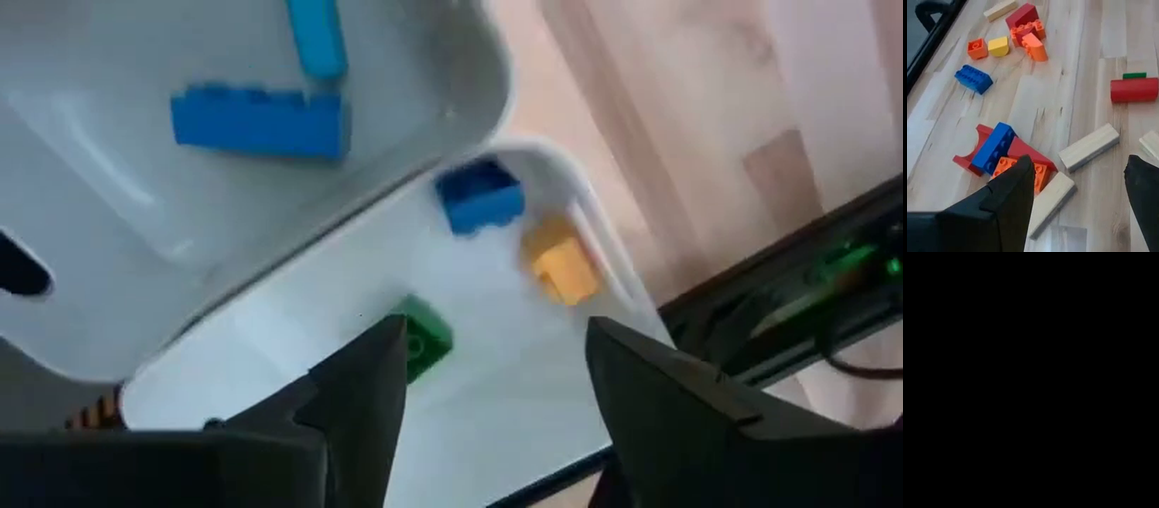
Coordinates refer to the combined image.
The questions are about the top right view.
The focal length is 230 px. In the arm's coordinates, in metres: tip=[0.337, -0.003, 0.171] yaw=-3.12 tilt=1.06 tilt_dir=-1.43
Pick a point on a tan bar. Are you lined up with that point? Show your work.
Tan bar: at (1050, 203)
Where the gripper would land, going straight down: (1101, 244)
Gap right in the picture: about -0.050 m
Gap up in the picture: about 0.040 m
Picture right, in the arm's axes = (cos(yaw), sin(yaw)) = (cos(-3.12), sin(-3.12)) = (-1.000, -0.022)
Picture up, in the arm's axes = (-sin(yaw), cos(yaw)) = (0.022, -1.000)
Move = gap right * picture right + gap up * picture up = -0.050 * (-1.000, -0.022) + 0.040 * (0.022, -1.000) = (0.051, -0.039) m
Target = tip + move = (0.337, -0.003) + (0.051, -0.039) = (0.388, -0.042) m
Distance to move = sqrt(0.051^2 + (-0.039)^2) = 0.064 m
Lined up (within 0.02 m)? 0.064 >= 0.02, so no
